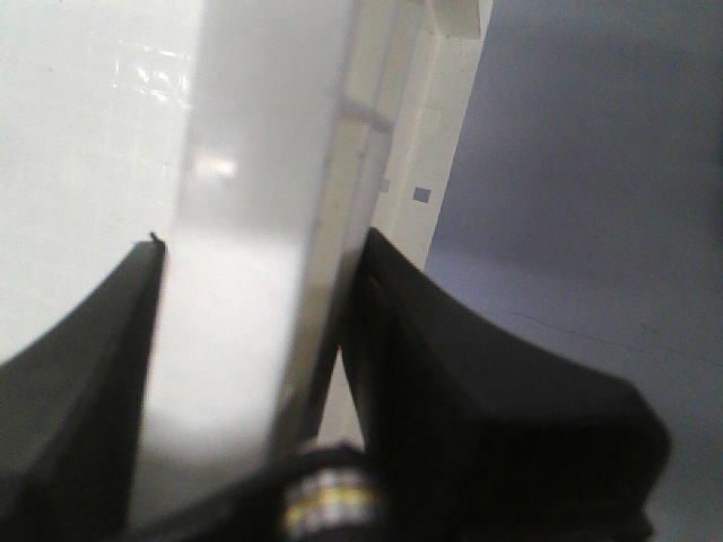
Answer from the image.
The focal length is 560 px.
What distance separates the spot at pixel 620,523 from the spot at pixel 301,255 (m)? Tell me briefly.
My estimate is 0.052 m.
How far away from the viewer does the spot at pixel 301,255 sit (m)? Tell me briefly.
It's roughly 0.081 m from the lens.
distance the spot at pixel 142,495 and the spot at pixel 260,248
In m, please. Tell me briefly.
Approximately 0.039 m.
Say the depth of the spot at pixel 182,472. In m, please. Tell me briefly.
The depth is 0.082 m.
